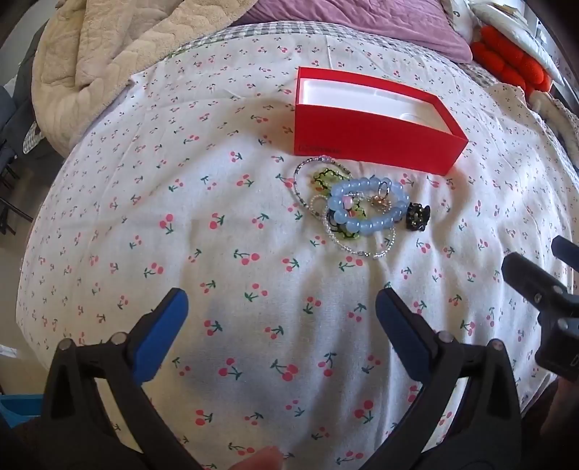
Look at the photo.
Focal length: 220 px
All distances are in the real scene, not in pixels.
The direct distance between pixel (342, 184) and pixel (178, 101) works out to 0.265 m.
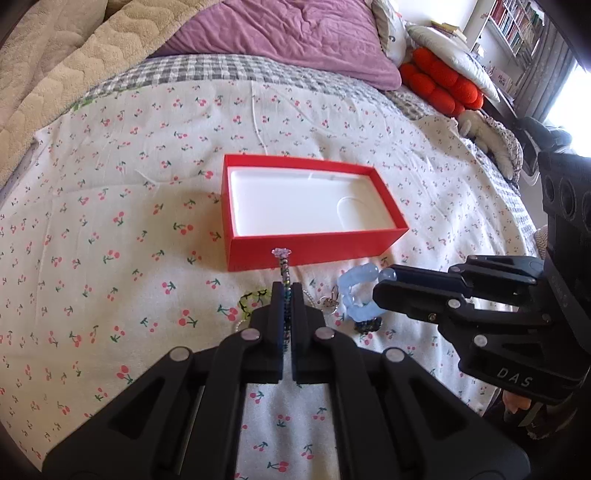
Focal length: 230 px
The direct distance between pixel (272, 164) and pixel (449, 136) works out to 0.529 m.
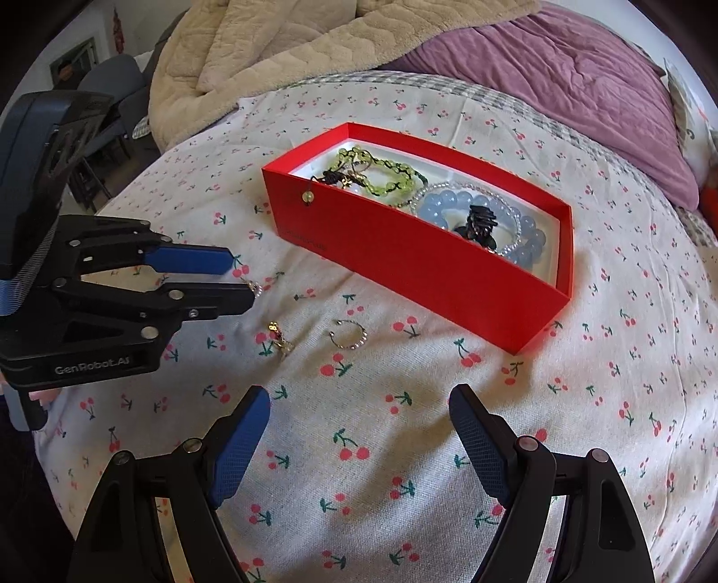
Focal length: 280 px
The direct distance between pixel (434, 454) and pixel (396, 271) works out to 0.095 m.
